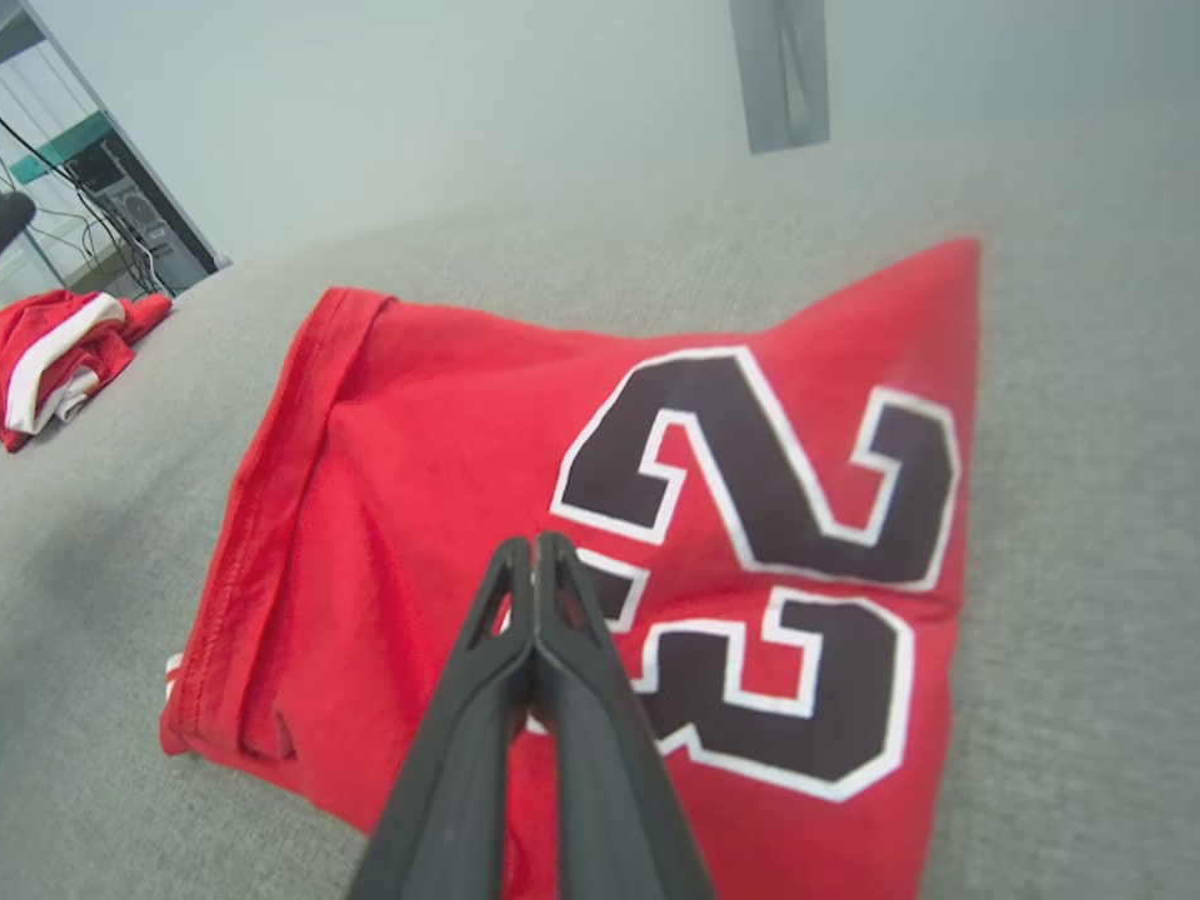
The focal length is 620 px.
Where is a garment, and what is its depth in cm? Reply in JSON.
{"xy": [743, 460], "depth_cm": 11.9}
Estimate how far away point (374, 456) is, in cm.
17.6
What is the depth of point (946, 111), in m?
0.494
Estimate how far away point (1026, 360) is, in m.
0.160
